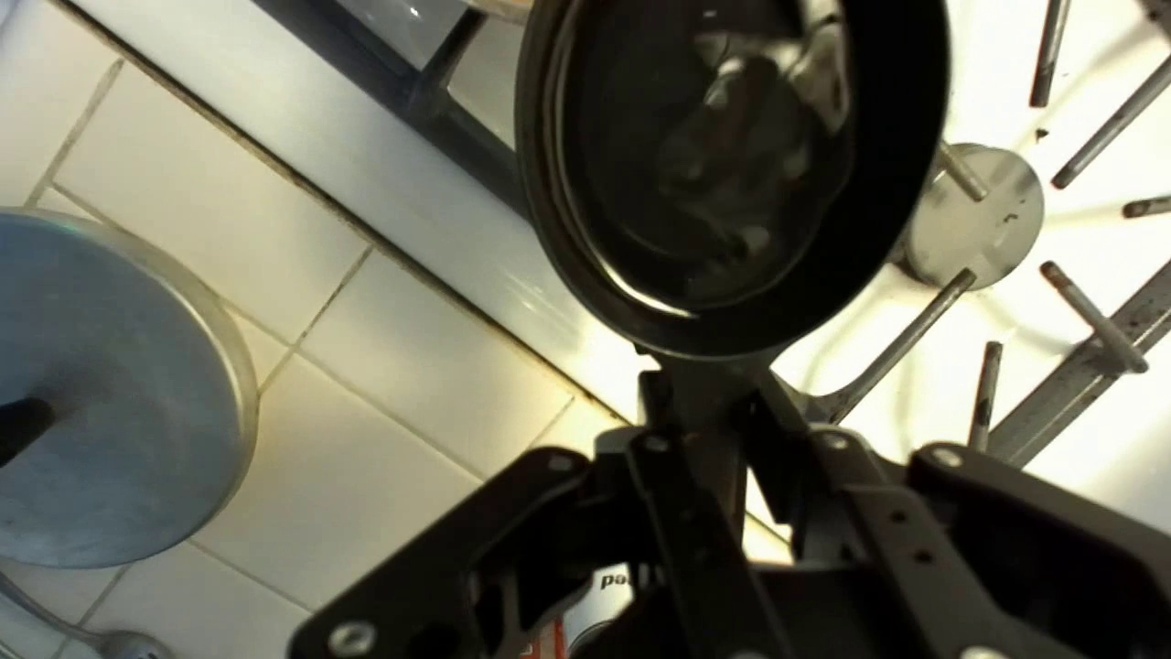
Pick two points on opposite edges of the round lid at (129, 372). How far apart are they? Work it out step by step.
True size: about 14.4 cm
Edge pixels: (129, 234), (129, 563)
Size in pixels = 563 - 234 = 329 px
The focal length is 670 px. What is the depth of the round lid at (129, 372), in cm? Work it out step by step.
Distance = focal length * true size / size in pixels = 670 * 14.4 / 329 = 29.3 cm
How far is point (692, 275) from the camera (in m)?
0.170
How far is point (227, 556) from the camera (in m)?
0.324
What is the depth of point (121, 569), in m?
0.321
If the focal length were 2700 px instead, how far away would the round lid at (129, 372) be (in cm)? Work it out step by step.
Distance = focal length * true size / size in pixels = 2700 * 14.4 / 329 = 118.2 cm
